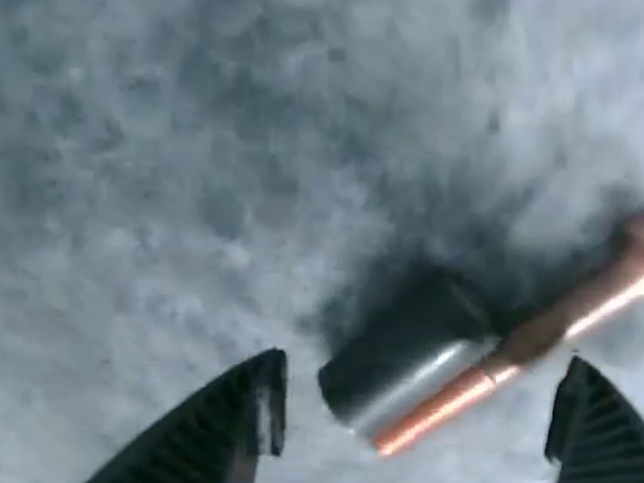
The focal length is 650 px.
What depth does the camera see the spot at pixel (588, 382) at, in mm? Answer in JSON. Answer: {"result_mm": 114}
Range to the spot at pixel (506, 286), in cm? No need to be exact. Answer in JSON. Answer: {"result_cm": 13}
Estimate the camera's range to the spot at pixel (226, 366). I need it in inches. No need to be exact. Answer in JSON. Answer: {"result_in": 5}
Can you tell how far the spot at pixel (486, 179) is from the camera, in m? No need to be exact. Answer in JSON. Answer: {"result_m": 0.12}
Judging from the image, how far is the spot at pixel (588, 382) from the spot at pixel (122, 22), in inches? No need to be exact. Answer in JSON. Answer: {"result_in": 4}
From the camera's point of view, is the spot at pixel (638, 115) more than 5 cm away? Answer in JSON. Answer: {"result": true}
